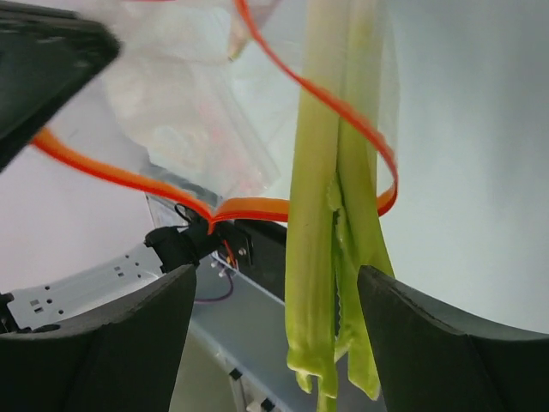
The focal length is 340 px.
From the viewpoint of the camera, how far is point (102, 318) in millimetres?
87

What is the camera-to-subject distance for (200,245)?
58.3cm

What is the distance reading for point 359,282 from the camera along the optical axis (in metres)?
0.144

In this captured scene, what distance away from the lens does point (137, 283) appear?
477 millimetres

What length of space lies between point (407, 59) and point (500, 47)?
2.72 inches

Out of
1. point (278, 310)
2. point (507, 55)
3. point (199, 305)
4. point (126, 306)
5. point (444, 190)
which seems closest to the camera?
point (126, 306)

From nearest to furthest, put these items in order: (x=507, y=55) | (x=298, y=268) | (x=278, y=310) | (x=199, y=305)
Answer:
1. (x=298, y=268)
2. (x=507, y=55)
3. (x=278, y=310)
4. (x=199, y=305)

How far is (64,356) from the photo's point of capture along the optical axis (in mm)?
64

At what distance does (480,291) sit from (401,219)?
102 mm

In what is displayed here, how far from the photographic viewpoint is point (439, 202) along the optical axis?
1.047 feet

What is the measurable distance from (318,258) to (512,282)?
0.253 meters

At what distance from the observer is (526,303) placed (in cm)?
30.4

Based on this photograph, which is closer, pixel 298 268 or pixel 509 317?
pixel 298 268

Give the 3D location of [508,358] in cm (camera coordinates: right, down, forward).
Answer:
(4.1, 2.4, 5.9)

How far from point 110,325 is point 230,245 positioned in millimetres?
532

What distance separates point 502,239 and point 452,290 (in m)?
0.083

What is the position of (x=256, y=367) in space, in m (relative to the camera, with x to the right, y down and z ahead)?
(-0.042, 0.346, 0.797)

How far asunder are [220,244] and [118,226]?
0.354 m

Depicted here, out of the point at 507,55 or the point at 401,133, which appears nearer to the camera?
the point at 507,55

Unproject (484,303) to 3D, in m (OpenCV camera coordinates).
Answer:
(0.207, 0.082, 0.333)

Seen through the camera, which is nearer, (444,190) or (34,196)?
(444,190)

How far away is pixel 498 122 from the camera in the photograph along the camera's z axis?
25.5 centimetres

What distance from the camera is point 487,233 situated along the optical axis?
0.299 m
